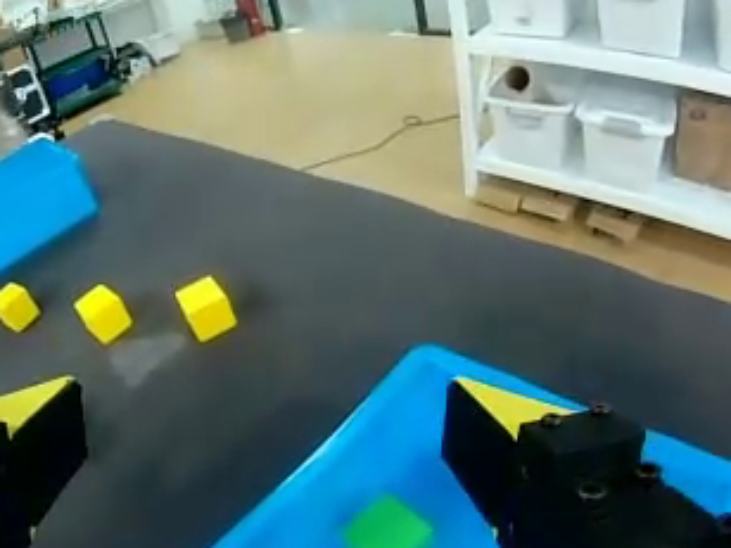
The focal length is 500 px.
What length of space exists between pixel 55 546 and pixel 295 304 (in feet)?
0.785

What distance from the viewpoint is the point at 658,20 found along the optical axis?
0.983 m

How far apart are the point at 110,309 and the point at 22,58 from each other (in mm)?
3315

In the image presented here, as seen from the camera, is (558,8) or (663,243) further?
(663,243)

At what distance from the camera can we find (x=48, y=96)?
282.7 centimetres

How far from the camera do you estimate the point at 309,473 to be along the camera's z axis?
0.190 m

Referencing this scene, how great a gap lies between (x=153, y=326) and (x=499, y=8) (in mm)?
1326

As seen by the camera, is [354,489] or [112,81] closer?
[354,489]

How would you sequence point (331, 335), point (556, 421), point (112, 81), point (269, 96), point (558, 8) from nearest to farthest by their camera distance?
point (556, 421) → point (331, 335) → point (558, 8) → point (269, 96) → point (112, 81)

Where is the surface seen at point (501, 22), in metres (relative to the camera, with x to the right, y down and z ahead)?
(0.423, -0.709, 1.294)

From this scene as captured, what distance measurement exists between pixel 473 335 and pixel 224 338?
0.174 m

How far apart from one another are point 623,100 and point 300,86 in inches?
78.56

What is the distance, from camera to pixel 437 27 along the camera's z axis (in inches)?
124.25

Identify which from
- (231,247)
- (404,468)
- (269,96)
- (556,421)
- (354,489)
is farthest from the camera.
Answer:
(269,96)

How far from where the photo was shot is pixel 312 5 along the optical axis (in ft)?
11.866

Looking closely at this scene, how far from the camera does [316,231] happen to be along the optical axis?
436 millimetres

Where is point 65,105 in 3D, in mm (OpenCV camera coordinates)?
(-2160, -1198, 3024)

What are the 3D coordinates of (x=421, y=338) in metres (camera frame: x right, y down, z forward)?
(0.037, 0.042, 0.328)

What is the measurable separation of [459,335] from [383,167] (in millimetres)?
1667

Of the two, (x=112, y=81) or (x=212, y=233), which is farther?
(x=112, y=81)

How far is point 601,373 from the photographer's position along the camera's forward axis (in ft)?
0.917

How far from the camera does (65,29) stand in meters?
2.828

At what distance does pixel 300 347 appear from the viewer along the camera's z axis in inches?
13.23
